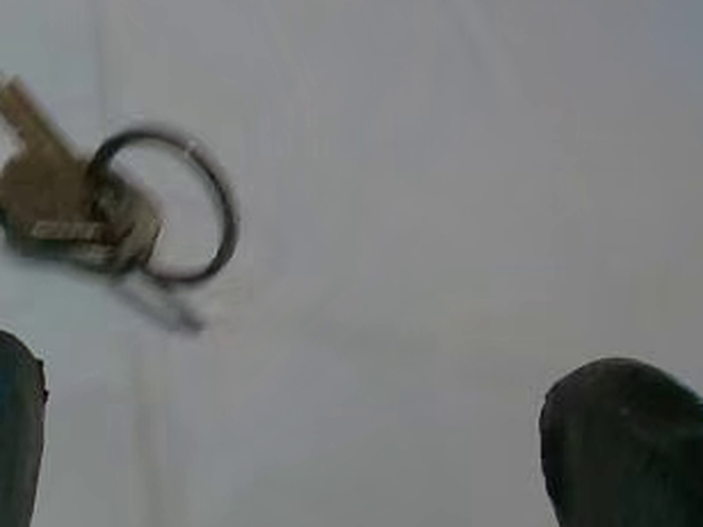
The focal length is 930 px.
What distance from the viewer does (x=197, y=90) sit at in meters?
0.194

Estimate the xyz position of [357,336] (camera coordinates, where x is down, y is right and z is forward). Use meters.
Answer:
(0.013, 0.000, 0.162)

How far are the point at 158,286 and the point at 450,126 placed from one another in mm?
105

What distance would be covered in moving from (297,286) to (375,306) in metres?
0.015

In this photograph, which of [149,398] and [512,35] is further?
[512,35]

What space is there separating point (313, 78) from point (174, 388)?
104mm

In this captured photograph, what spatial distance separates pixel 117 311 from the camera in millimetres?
142

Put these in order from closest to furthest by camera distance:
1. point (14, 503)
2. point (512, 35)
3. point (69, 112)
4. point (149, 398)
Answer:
point (14, 503)
point (149, 398)
point (69, 112)
point (512, 35)

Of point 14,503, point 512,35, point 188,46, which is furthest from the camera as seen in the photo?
point 512,35

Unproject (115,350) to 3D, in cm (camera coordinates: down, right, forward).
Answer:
(1.3, -3.6, 13.7)

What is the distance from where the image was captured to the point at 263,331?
0.153 m

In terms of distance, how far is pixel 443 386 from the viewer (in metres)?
0.162

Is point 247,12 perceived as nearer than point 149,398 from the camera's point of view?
No

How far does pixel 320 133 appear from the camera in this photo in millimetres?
203

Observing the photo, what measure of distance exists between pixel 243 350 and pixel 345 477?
0.027 metres

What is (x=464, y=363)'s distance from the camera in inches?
6.66

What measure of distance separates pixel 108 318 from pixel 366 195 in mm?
70

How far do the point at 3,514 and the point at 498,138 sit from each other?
0.177 metres

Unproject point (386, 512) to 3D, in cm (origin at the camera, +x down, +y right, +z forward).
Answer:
(3.7, 0.5, 13.7)

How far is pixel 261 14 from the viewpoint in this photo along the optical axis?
23.0 centimetres

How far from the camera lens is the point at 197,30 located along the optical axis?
8.33 inches

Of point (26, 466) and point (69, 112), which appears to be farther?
point (69, 112)

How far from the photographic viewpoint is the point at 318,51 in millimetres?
230
